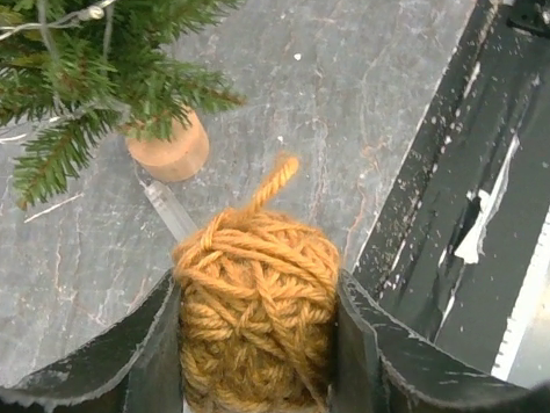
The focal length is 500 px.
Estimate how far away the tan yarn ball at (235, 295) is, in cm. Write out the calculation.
Physical size: about 3.7 cm
Edge pixels: (182, 295), (335, 295)
Size in the image = 335 - 182 = 153 px
Distance from the camera = focal length * physical size / size in the image = 500 * 3.7 / 153 = 12.1 cm
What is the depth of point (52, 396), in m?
0.061
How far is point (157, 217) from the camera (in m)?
0.519
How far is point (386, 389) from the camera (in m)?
0.069
